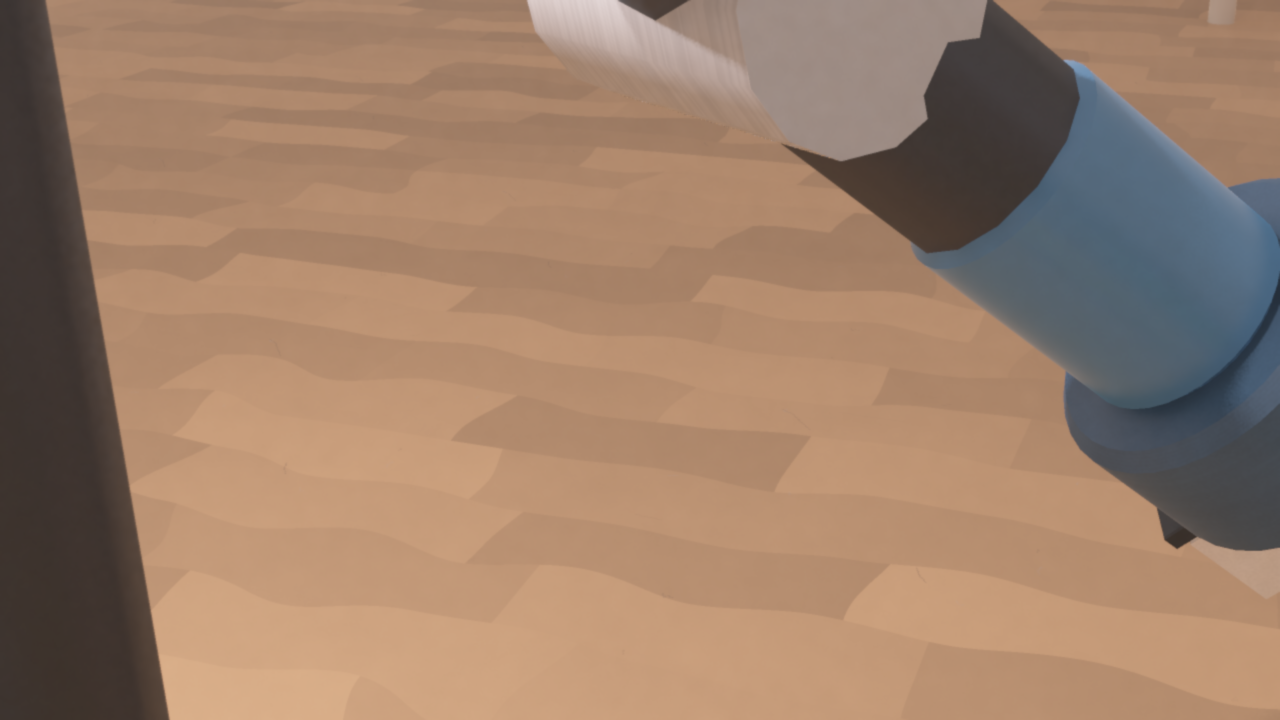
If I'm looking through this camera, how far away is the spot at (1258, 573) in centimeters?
41.6 cm
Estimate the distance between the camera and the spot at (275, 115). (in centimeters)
147.8 cm
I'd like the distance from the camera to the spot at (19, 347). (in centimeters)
14.0 cm
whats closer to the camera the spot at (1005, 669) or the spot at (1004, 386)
the spot at (1005, 669)
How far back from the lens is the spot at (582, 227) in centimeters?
114.9 cm
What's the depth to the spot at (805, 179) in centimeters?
124.8 cm
